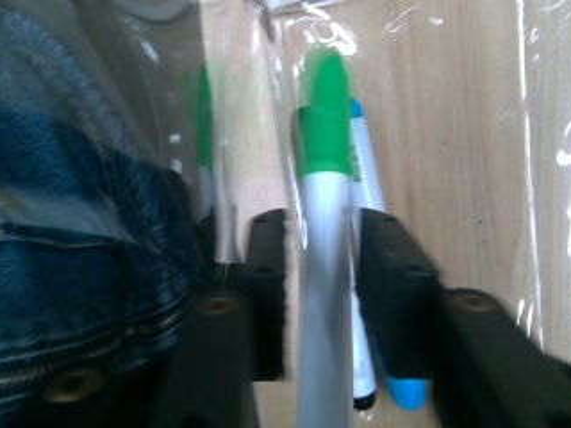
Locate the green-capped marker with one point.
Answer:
(322, 222)

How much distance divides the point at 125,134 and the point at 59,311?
116 mm

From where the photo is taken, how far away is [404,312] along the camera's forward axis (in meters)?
0.077

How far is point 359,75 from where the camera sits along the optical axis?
166 millimetres

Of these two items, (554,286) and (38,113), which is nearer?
(554,286)

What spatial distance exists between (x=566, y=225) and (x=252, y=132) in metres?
0.138

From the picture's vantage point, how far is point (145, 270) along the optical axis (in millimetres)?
217

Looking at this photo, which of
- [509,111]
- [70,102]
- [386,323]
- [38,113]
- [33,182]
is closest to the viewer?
[386,323]

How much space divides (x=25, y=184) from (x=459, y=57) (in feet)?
0.646

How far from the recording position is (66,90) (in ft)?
0.756

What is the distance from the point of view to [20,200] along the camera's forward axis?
6.70 inches

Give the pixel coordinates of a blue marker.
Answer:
(370, 191)

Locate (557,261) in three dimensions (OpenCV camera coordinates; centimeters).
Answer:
(11.3, 2.0, 15.9)

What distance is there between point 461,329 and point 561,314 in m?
0.133

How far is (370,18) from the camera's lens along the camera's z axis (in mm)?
162

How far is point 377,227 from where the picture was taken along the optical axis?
0.309 feet

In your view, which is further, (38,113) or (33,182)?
(38,113)

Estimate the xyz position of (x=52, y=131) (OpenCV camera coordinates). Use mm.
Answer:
(-123, -44, 204)

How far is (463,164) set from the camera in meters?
0.162
